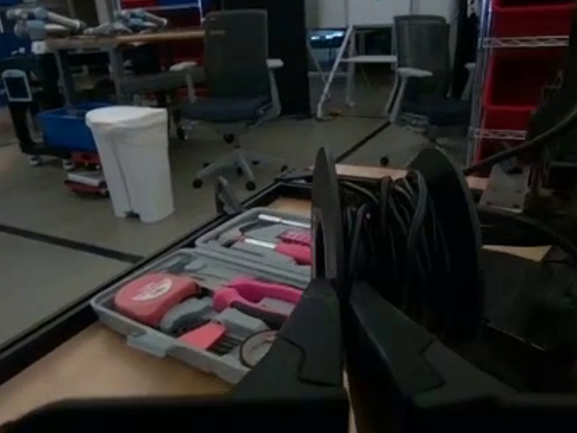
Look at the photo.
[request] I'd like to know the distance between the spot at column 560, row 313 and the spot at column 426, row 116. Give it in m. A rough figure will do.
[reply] approximately 2.9 m
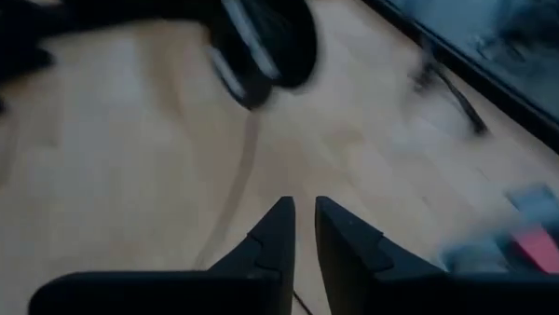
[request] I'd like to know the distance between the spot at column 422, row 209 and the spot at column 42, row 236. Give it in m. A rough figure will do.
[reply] approximately 0.3 m
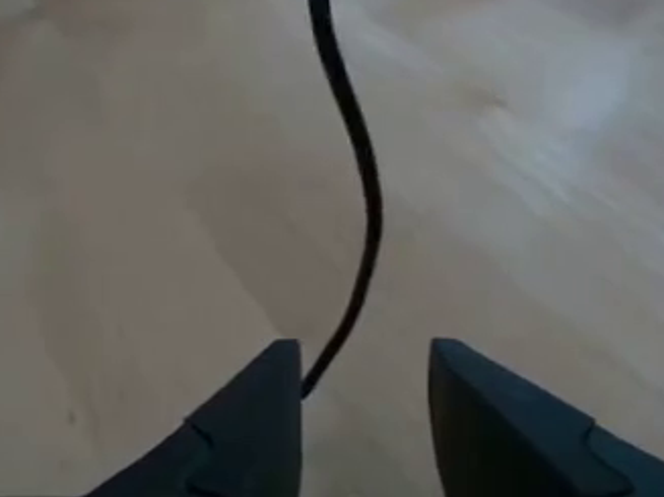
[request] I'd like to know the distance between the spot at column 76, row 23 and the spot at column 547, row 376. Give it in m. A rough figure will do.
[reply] approximately 0.2 m
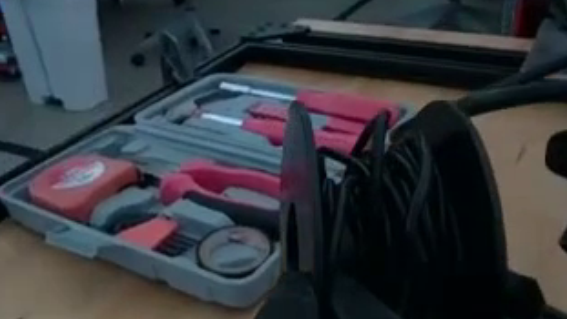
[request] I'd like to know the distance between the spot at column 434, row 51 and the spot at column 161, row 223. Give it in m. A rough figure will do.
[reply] approximately 0.4 m
